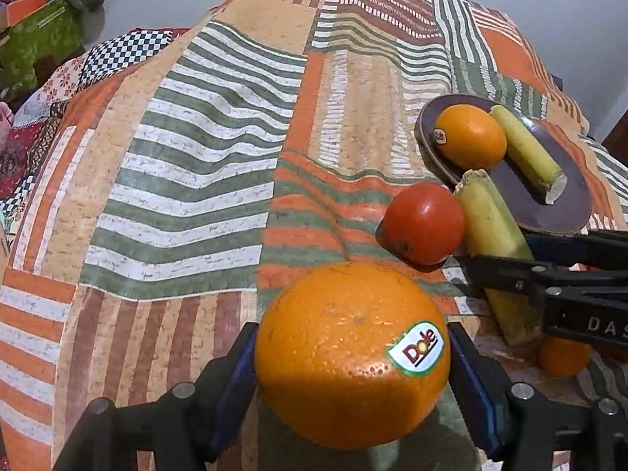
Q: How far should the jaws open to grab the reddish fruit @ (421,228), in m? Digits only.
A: 0.046
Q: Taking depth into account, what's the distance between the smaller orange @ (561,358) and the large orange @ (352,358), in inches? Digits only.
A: 5.6
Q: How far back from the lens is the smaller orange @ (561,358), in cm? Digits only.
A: 14.6
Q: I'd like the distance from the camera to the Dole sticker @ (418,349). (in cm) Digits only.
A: 8.3
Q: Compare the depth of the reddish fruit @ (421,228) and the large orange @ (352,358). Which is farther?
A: reddish fruit
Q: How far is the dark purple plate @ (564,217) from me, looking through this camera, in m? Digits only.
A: 0.244
